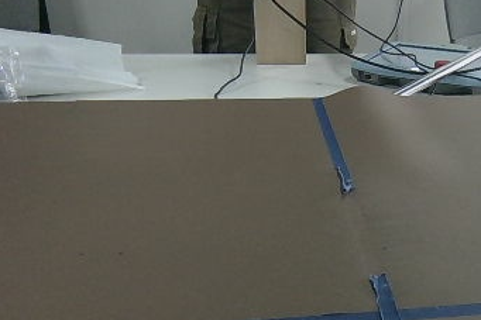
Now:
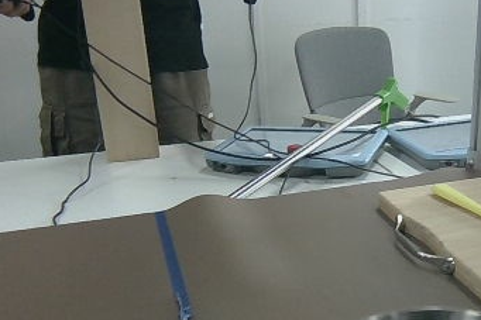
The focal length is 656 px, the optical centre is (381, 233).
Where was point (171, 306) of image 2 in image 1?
[333, 177]
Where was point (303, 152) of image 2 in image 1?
[451, 69]
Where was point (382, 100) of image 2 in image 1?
out of view
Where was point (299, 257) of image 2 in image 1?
[459, 151]
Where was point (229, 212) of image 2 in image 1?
[387, 102]
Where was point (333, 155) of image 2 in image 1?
out of view
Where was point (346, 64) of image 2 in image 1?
out of view
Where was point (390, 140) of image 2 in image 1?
out of view
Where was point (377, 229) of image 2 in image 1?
out of view
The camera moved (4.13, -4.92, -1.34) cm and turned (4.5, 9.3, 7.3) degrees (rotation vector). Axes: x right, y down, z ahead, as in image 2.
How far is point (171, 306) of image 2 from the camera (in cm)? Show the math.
Same point in image 1: (333, 177)
Lens distortion: small
With the camera's turn undone = (333, 177) rotated by (-4.5, -9.3, -7.3) degrees = (221, 241)
Parallax in y = 241 - 306 = -65 px
Pixels from centre = 241 - 233 = 8 px
Depth = (focal length * move down - pixels from centre * move ahead) / parallax = (656 * (-4.92) - 8 * (-1.34)) / (-65) = (-3227.52 - (-10.72)) / (-65) = -3216.8 / (-65) = 49.5 cm
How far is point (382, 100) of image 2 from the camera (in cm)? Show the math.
Same point in image 1: out of view, so can't triangulate
Estimated depth ≈ 131.4 cm
